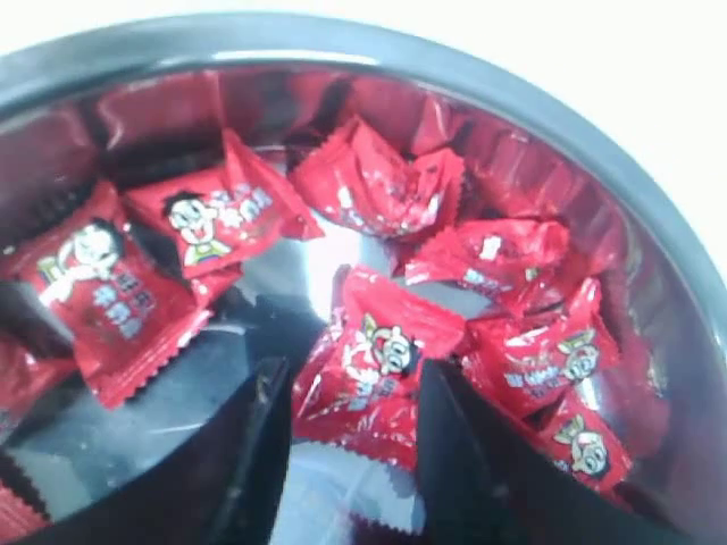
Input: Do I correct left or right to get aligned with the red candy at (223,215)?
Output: left
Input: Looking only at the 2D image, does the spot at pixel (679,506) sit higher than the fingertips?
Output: no
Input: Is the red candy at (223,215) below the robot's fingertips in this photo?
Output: no
